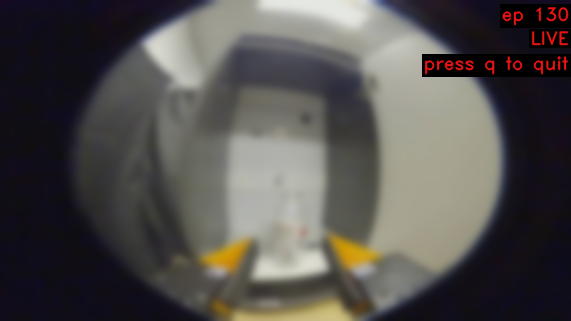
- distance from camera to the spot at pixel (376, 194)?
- About 27.0 cm.
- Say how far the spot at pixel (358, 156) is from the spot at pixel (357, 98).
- Straight line: 19.4 cm.
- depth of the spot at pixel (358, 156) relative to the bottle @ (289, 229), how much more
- It's 11.7 cm farther away.
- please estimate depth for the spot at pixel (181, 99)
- I'd estimate 82.1 cm.
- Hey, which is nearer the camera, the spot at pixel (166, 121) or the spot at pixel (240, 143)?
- The spot at pixel (240, 143) is nearer.
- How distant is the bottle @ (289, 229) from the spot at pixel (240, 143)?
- About 35.4 cm.
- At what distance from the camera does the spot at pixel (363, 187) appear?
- It's roughly 31.8 cm from the lens.
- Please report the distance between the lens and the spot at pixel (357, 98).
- Close to 33.7 cm.
